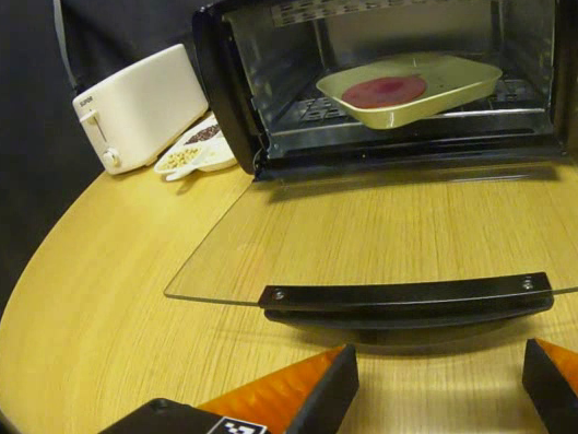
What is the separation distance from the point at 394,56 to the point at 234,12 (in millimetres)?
185

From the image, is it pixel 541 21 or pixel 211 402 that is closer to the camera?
pixel 211 402

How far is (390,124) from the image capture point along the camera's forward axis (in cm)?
22.7

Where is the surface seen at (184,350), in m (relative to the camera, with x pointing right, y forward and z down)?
(-0.080, 0.215, 0.096)

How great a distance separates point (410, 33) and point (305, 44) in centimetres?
15.2

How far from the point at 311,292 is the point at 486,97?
215 millimetres

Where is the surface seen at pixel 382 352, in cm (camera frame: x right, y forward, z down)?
(4.2, 16.3, 7.9)

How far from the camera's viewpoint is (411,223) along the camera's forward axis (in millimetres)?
228

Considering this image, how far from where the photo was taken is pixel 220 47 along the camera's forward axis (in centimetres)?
24.0

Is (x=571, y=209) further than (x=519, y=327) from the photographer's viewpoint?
Yes

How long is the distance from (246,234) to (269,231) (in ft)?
0.069

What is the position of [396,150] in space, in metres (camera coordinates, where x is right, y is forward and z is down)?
(0.079, 0.250, -0.058)

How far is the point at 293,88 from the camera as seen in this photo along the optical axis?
13.09 inches

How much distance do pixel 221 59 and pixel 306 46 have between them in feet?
0.517

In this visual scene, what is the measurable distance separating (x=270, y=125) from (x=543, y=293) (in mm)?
259

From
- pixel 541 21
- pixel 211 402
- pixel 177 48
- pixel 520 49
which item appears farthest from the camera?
pixel 177 48

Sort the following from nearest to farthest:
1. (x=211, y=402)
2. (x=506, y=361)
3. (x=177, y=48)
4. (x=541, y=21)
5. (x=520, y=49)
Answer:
(x=211, y=402)
(x=506, y=361)
(x=541, y=21)
(x=520, y=49)
(x=177, y=48)

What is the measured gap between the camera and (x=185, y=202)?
1.213 feet

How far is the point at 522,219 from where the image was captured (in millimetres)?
190

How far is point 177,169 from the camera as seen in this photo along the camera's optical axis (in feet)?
1.316

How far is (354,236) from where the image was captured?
0.784 ft

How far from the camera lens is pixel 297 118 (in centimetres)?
31.4

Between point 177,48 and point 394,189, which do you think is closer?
point 394,189
